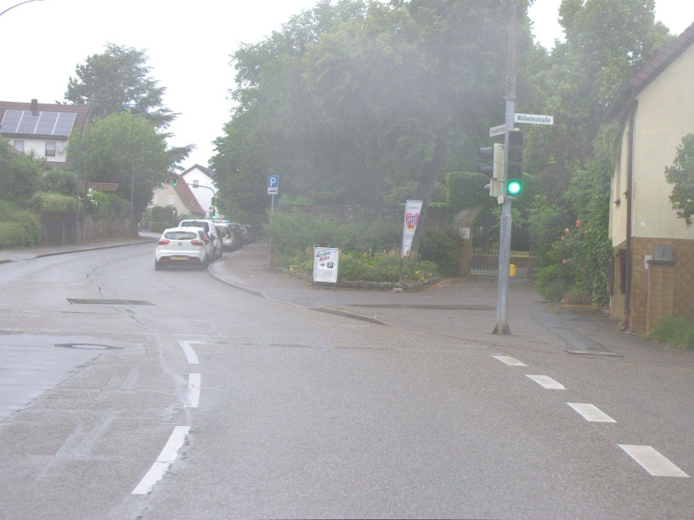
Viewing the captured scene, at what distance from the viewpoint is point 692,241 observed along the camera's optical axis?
26.5 m

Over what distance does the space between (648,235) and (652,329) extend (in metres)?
1.67

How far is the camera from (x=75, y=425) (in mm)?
11571

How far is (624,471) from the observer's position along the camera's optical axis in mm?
10164

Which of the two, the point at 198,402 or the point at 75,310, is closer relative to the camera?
the point at 198,402

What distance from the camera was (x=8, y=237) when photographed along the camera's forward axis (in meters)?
65.0

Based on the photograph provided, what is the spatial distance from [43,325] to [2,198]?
49.9 m

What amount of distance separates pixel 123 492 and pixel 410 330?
1649 centimetres

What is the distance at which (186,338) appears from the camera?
819 inches

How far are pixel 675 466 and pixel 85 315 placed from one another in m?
16.1

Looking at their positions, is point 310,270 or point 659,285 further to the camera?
point 310,270

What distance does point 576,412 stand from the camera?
1394 centimetres

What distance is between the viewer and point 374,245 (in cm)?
4594

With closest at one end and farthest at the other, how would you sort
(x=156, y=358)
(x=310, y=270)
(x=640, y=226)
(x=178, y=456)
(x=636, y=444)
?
1. (x=178, y=456)
2. (x=636, y=444)
3. (x=156, y=358)
4. (x=640, y=226)
5. (x=310, y=270)

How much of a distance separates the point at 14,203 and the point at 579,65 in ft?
104

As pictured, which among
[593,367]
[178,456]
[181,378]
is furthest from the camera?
[593,367]

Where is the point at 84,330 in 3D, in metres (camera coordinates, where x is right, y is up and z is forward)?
(-3.79, -1.01, 21.57)

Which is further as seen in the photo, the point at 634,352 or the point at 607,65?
the point at 607,65

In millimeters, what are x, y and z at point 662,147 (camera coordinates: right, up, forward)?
(5663, 2010, 26626)

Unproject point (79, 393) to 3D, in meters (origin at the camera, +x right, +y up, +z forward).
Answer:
(-2.47, -1.23, 13.74)

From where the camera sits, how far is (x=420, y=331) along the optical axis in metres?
25.2

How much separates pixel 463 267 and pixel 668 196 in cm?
2059

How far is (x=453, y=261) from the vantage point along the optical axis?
46764mm
